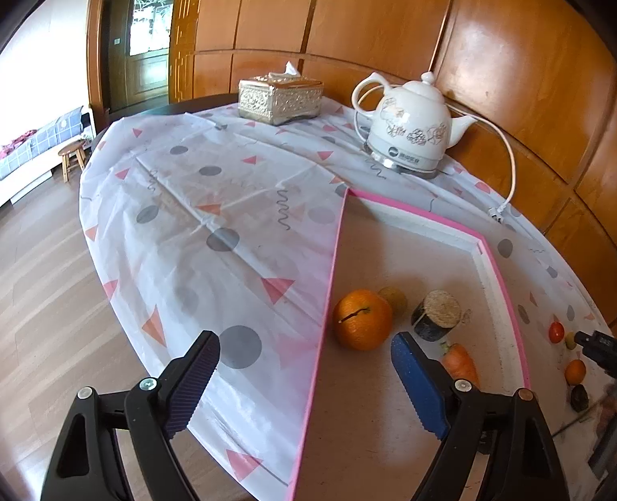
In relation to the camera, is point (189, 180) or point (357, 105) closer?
point (189, 180)

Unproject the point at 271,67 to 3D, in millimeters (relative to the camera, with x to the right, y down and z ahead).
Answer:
(-118, -613, 645)

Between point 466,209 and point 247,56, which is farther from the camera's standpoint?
point 247,56

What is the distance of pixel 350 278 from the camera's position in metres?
0.205

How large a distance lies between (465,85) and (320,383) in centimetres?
58.3

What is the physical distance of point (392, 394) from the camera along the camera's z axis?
0.139m

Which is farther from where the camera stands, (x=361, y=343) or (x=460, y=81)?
(x=460, y=81)

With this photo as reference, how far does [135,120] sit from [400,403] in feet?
1.982

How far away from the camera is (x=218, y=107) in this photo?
535mm

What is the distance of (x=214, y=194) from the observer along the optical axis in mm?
262

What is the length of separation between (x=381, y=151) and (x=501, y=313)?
1.075ft

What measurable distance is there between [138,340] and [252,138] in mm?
362

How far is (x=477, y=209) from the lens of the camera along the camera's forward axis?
0.318 metres

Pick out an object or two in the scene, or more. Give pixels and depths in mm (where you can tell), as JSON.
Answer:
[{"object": "gold tissue box", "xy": [280, 99], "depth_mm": 429}, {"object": "stool", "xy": [71, 147]}, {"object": "carrot", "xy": [460, 363], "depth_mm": 144}, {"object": "small yellowish fruit", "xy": [392, 301]}, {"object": "cord", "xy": [513, 174]}, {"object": "white kettle", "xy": [410, 131], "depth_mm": 348}]

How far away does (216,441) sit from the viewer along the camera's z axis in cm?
11.6

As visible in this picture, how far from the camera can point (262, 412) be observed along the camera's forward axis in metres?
0.126

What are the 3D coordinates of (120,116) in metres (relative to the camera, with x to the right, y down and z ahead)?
(-2.654, -1.976, 2.355)

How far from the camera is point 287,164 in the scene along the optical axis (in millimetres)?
331
